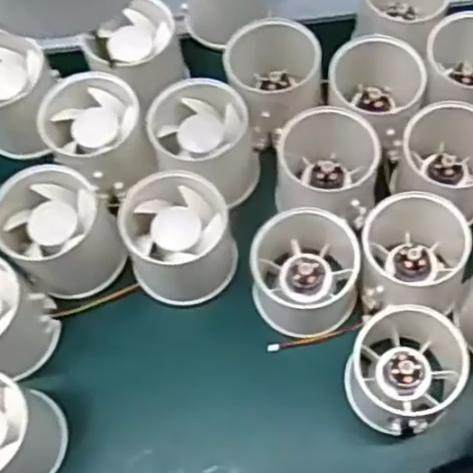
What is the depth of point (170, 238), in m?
0.32
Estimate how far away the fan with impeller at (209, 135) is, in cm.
36.6
